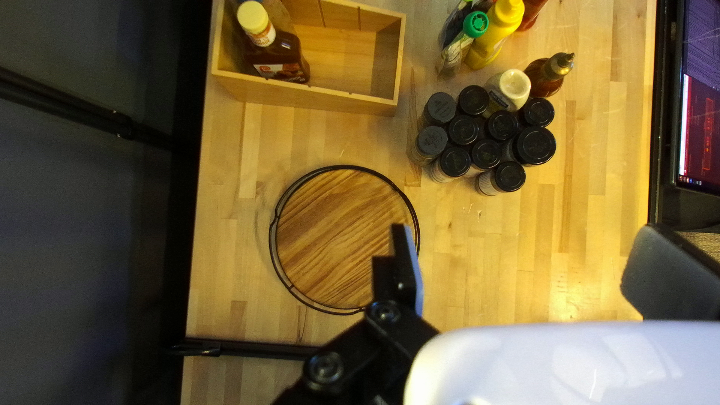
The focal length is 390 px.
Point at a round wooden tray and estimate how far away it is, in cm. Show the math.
Pixel: (341, 206)
Edges: (288, 289), (389, 180)
Size in pixels = sqrt((389 - 288)^2 + (289 - 180)^2) = 149 px
Physical size ≈ 24.5 cm
Distance from the camera = focal length * physical size / size in pixels = 390 * 24.5 / 149 = 64.1 cm
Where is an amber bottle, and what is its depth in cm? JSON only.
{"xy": [546, 71], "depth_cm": 53.6}
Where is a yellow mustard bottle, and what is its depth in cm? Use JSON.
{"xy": [498, 17], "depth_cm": 53.8}
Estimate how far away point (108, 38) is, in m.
0.671
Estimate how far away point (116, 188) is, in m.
0.700
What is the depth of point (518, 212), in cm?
66.7
